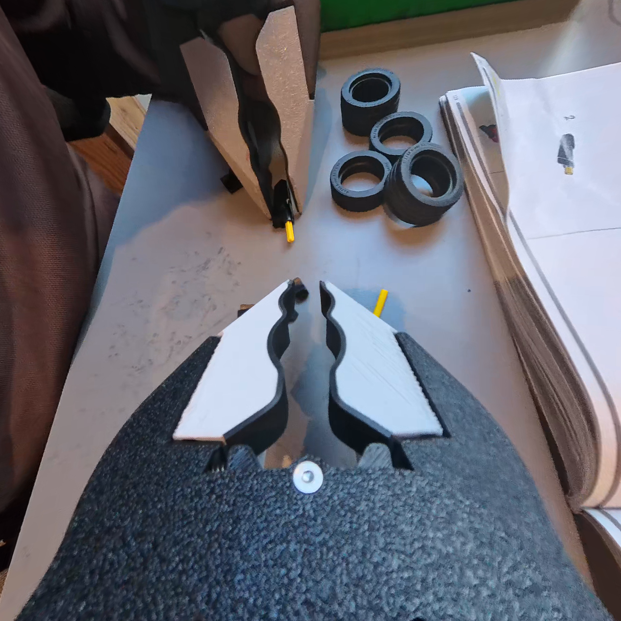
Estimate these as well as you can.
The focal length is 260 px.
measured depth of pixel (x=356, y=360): 8.5 cm
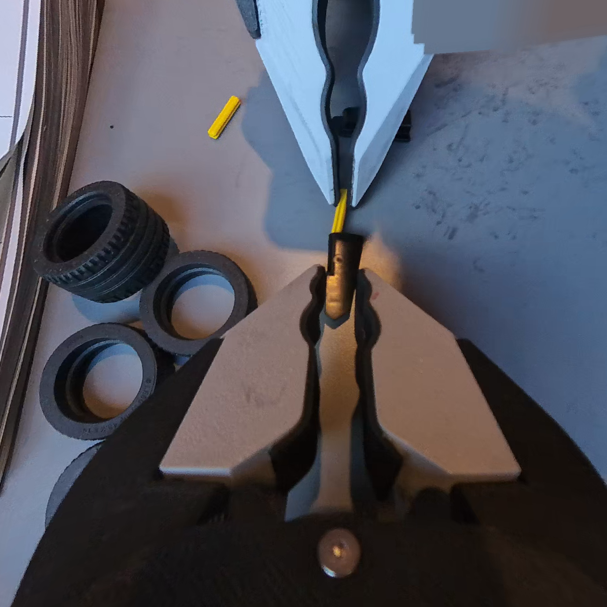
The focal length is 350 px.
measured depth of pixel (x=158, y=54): 19.1 cm
